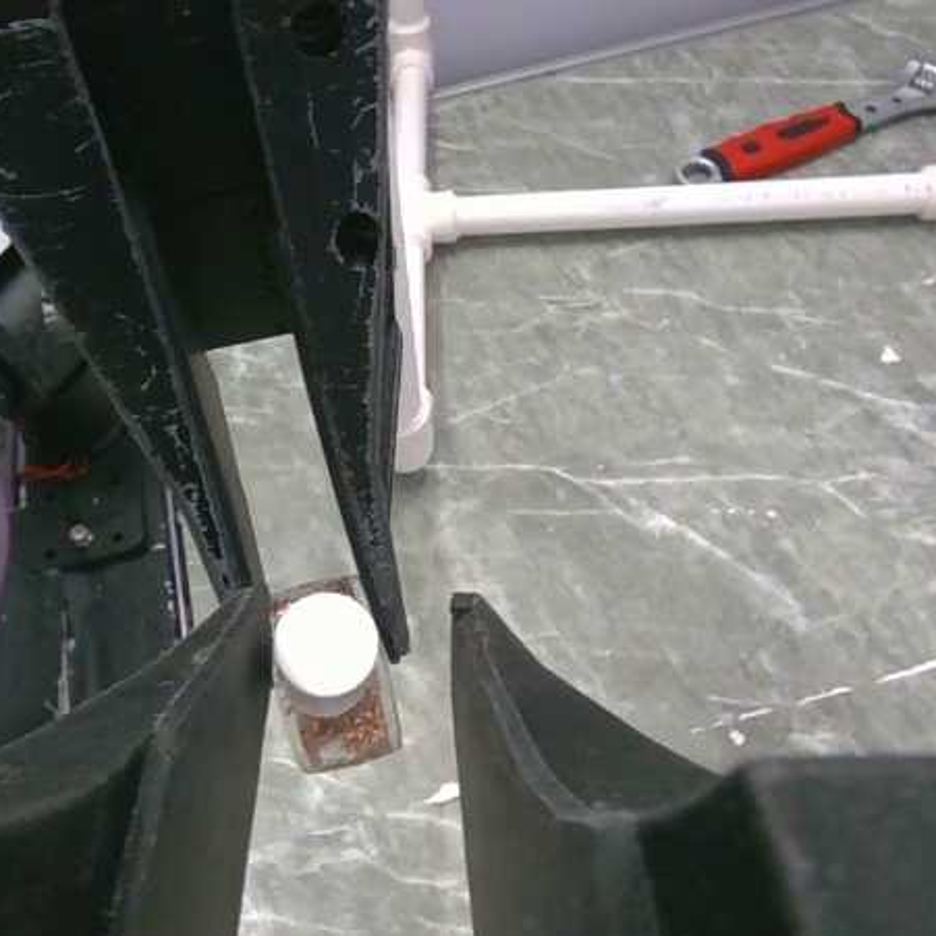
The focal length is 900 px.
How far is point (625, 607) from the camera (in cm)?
47.5
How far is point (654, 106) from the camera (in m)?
0.671
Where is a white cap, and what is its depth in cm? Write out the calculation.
Pixel: (326, 634)
Endpoints: (274, 654), (378, 654)
Span in pixels = 378 − 274 = 104 px
Physical span ≈ 1.5 cm
Depth = focal length × physical span ÷ span in pixels = 900 × 1.5 ÷ 104 = 13.0 cm
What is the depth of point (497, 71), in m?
0.752
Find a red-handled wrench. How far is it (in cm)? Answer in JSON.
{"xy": [932, 92], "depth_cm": 63.1}
